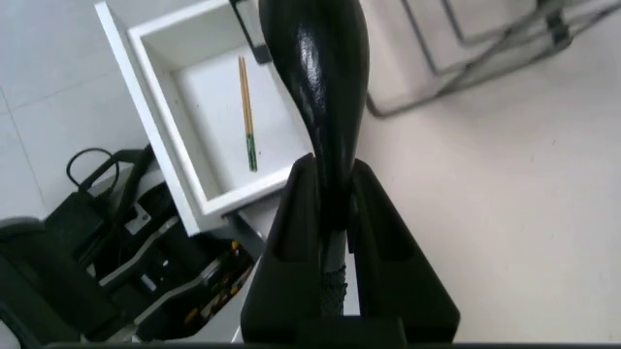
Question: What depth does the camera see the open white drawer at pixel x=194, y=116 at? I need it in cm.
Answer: 62.7

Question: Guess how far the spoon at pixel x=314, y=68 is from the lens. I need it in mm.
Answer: 94

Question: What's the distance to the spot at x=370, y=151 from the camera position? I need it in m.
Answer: 0.208

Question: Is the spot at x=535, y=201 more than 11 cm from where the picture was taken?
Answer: Yes

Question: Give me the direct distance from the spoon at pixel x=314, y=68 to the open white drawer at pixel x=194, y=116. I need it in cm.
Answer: 58.6

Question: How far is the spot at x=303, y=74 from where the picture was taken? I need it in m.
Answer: 0.095

